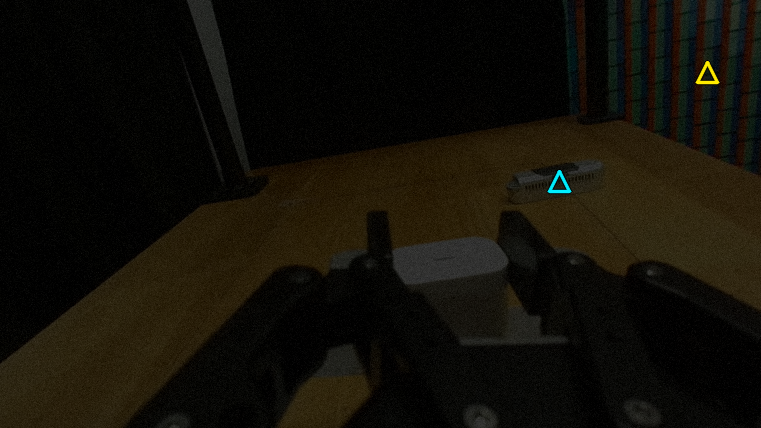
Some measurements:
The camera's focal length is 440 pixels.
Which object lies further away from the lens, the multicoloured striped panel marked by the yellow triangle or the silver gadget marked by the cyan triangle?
the multicoloured striped panel
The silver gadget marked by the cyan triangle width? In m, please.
0.030 m
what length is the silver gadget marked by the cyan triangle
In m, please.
0.090 m
